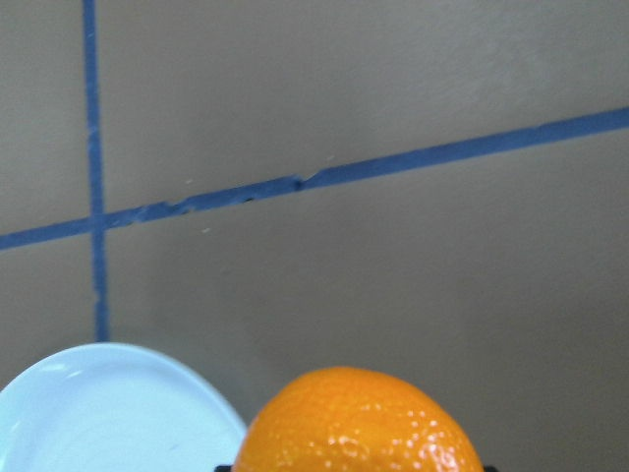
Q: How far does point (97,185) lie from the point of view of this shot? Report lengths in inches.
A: 11.1 inches
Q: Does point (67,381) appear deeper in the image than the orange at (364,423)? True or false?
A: True
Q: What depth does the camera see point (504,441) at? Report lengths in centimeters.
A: 20.3 centimeters
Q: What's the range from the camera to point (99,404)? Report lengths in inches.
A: 9.8 inches
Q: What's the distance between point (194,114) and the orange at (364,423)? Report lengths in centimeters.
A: 21.0 centimeters
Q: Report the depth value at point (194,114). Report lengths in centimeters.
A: 27.3 centimeters
